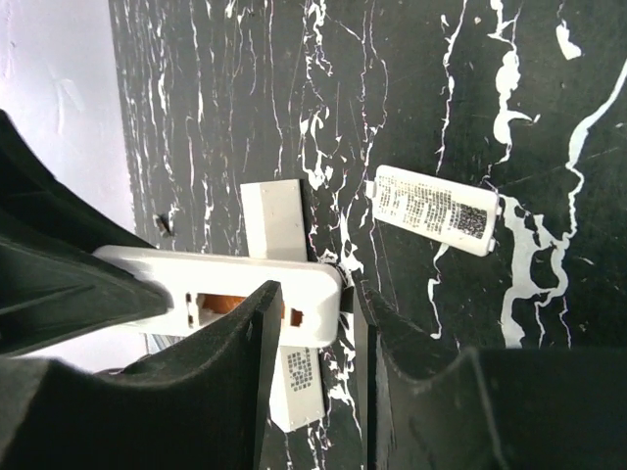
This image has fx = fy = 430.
Between the spot at pixel (603, 226) and the spot at pixel (324, 110), the one that lies farther from the camera is the spot at pixel (324, 110).
The camera is separated from the spot at pixel (379, 60) by 18.2 centimetres.
Of the spot at pixel (289, 365) and the spot at pixel (349, 70), the camera is closer to the spot at pixel (349, 70).
As the crow flies, the spot at pixel (349, 70) to the spot at pixel (379, 60) is 2.2 centimetres.
Of the spot at pixel (385, 119) and the spot at pixel (288, 47), the camera is farther from the spot at pixel (288, 47).
